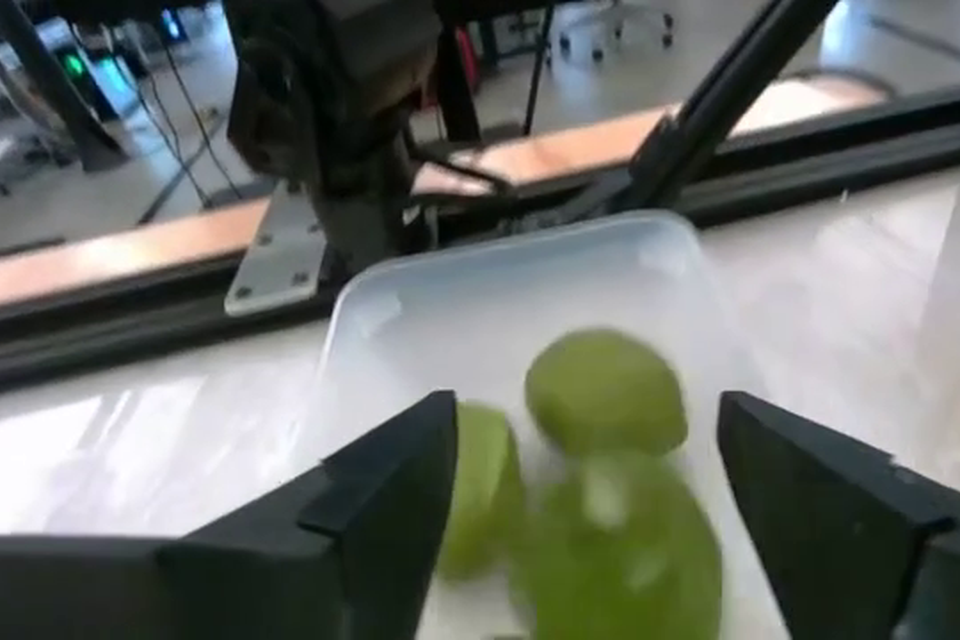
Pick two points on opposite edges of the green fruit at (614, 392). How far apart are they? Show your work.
Actual size: about 5.3 cm
Endpoints: (525, 392), (680, 392)
Size in pixels = 680 - 525 = 155 px
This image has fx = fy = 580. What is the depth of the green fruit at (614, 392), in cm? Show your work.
Depth = focal length * actual size / size in pixels = 580 * 5.3 / 155 = 19.8 cm
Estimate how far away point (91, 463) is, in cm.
27.2
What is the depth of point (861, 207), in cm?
32.0
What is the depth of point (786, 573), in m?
0.085
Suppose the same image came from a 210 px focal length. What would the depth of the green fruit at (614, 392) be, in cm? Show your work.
Depth = focal length * actual size / size in pixels = 210 * 5.3 / 155 = 7.2 cm
